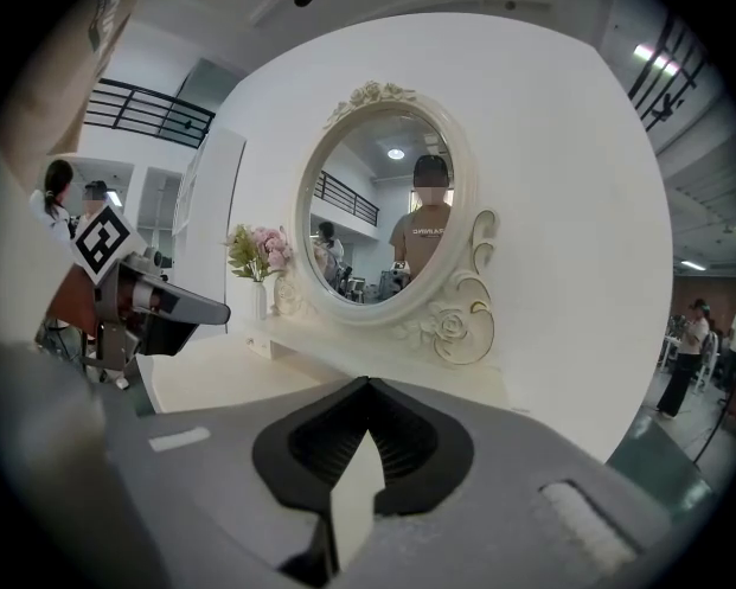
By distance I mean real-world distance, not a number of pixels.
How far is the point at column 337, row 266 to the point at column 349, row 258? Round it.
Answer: about 4 centimeters
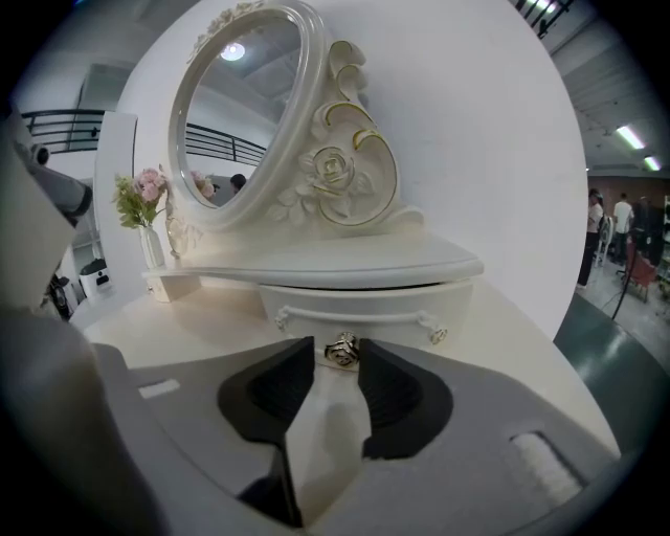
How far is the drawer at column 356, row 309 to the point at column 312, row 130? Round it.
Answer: about 24 centimeters
